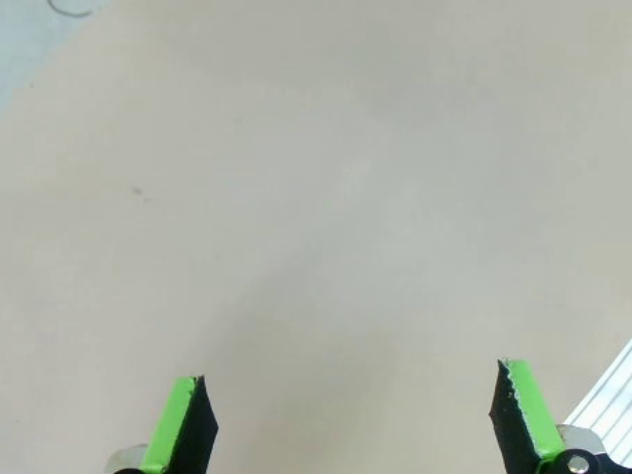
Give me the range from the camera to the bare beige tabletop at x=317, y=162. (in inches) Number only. 16.9
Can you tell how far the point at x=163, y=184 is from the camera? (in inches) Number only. 16.7
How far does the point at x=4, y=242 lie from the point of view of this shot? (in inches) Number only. 16.4
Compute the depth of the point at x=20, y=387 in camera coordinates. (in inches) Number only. 16.2
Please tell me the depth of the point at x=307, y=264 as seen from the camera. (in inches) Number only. 16.7
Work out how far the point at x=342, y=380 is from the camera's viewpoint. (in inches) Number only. 16.6
